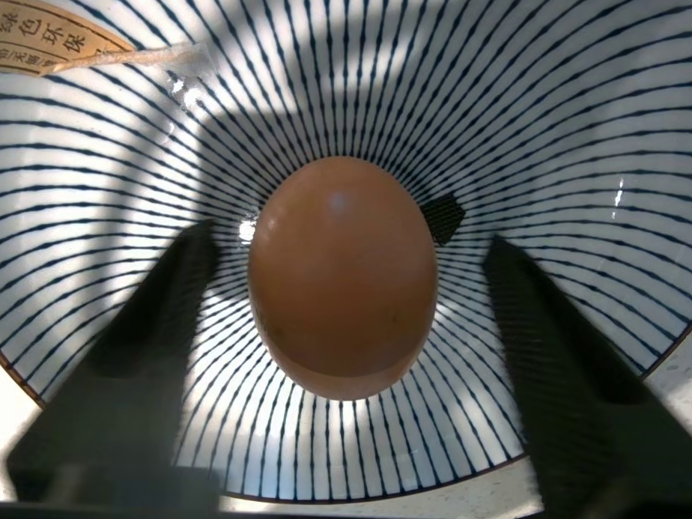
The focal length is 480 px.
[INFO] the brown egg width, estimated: 4 centimeters
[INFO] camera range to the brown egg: 10 centimeters
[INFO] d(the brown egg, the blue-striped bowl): 7 centimeters
